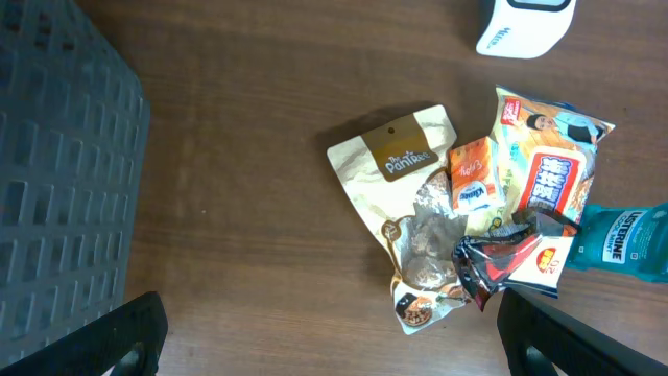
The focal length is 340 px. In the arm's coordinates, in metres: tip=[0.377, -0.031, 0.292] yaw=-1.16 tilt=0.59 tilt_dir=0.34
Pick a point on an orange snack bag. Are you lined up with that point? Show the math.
Orange snack bag: pixel (478, 194)
Going straight down, the gripper lands at: (321, 251)
Gap right in the image ~ 0.162 m
Gap up in the image ~ 0.061 m
Image right, in the arm's axes = (cos(yaw), sin(yaw)) = (cos(-1.16), sin(-1.16)) = (0.399, -0.917)
Image up, in the arm's axes = (-sin(yaw), cos(yaw)) = (0.917, 0.399)
Move = gap right * image right + gap up * image up = 0.162 * (0.399, -0.917) + 0.061 * (0.917, 0.399) = (0.121, -0.124) m
New position = tip + move = (0.377, -0.031) + (0.121, -0.124) = (0.498, -0.155) m
Length of the move = sqrt(0.121**2 + (-0.124)**2) = 0.173 m
Lined up (within 0.02 m)? 0.173 >= 0.02, so no
